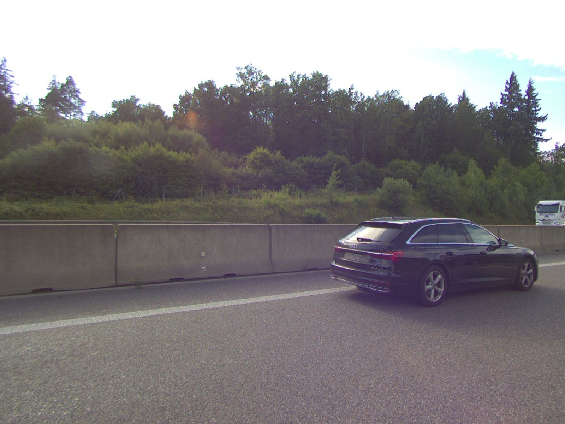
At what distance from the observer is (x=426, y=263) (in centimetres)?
575

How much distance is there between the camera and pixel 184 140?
5893cm

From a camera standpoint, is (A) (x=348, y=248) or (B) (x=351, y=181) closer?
(A) (x=348, y=248)

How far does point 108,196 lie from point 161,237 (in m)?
29.5

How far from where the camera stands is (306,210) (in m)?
34.2

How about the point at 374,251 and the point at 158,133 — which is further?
the point at 158,133

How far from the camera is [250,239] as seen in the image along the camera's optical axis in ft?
28.1

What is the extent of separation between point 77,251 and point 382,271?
5.66 meters

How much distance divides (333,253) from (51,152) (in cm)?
3309

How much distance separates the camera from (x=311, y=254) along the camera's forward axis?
9386mm

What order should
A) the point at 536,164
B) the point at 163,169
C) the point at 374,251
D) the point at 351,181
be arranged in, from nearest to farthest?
the point at 374,251
the point at 163,169
the point at 351,181
the point at 536,164

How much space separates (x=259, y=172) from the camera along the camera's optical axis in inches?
1733

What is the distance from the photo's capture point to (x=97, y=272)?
22.3 feet

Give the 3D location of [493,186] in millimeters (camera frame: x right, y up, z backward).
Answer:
(34934, 4093, -56804)

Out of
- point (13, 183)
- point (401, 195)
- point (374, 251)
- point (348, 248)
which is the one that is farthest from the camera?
point (401, 195)

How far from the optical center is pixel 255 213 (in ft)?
106

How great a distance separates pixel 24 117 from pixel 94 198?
26819 millimetres

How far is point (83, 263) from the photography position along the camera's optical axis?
6.73 m

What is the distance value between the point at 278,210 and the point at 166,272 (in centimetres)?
2645

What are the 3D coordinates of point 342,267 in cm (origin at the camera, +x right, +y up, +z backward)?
(101, -89, -585)

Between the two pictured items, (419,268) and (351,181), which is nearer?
(419,268)

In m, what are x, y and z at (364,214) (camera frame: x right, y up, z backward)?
(9.40, -0.24, -39.40)

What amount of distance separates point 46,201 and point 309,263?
2517 cm
